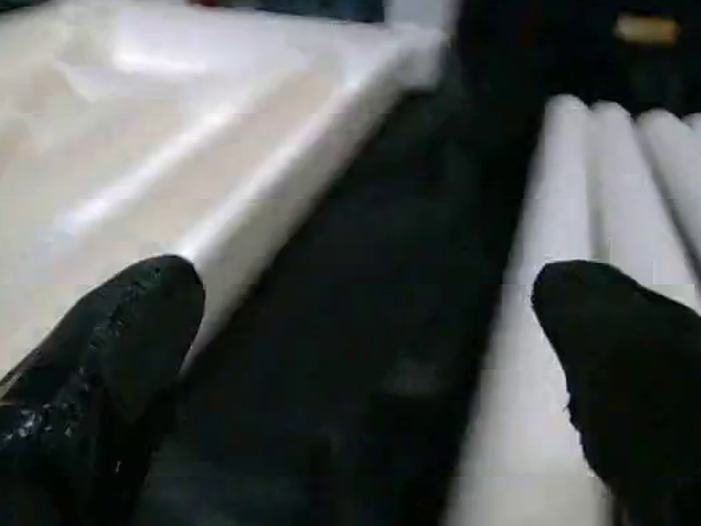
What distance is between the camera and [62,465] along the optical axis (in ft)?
0.200

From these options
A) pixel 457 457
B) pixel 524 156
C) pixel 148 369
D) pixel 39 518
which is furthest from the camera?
pixel 524 156

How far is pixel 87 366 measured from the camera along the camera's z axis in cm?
6.7

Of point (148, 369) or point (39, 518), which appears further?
point (148, 369)

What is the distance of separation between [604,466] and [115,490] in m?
0.071

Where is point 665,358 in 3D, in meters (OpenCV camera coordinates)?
(0.041, 0.012, 0.070)

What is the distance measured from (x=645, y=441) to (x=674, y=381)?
0.035ft

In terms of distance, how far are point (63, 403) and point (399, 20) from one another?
0.611 meters

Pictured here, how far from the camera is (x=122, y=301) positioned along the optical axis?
0.259 feet

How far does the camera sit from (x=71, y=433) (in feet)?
0.204

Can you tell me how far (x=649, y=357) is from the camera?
0.073 m

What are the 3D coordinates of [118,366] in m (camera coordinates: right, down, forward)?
(-0.032, 0.014, 0.073)

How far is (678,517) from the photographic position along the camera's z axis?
0.223ft

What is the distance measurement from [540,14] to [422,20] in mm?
144

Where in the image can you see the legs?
[652, 176]

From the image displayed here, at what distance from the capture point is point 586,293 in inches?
3.43

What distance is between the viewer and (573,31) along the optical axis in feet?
1.988

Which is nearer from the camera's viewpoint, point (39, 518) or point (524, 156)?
point (39, 518)
